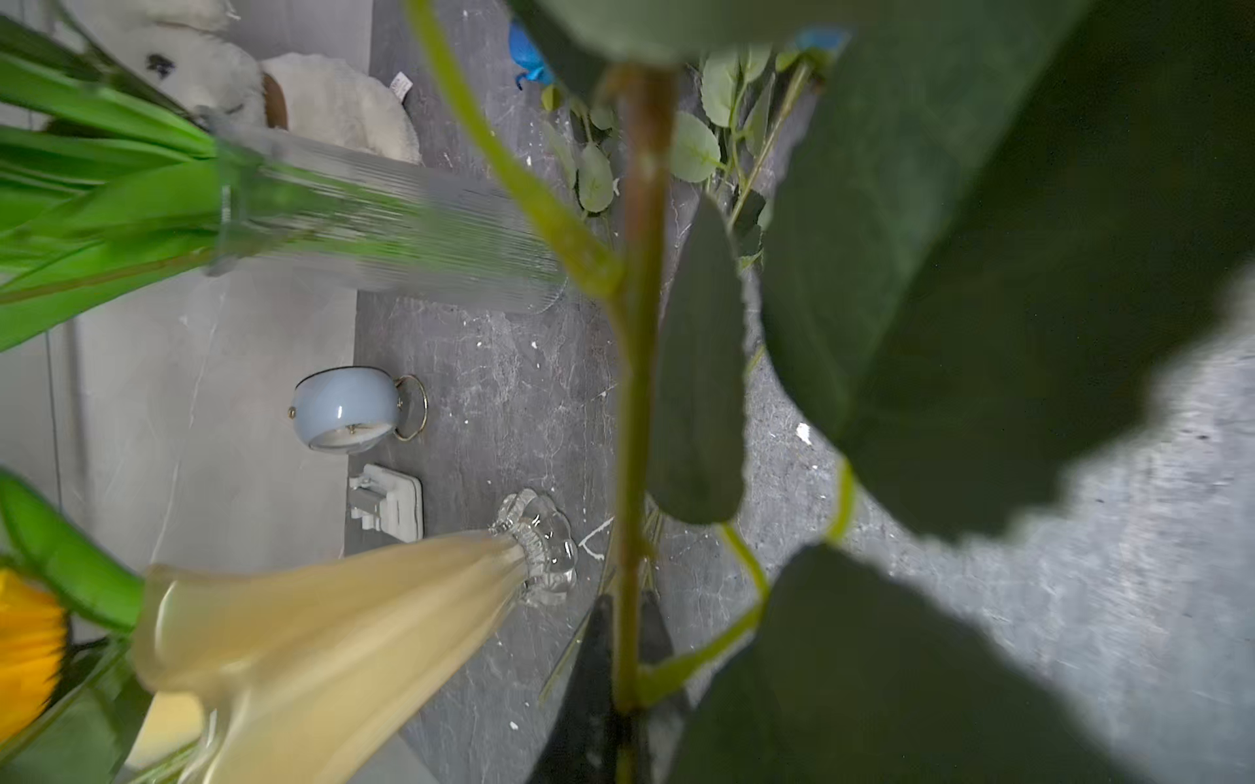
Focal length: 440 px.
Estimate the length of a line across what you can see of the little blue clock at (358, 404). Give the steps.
Real size ≈ 8.6 cm
Edge pixels: (358, 366), (358, 451)
Size in pixels = 451 - 366 = 85 px
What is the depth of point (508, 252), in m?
0.299
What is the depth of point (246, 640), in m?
0.190
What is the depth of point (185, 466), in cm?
45.6
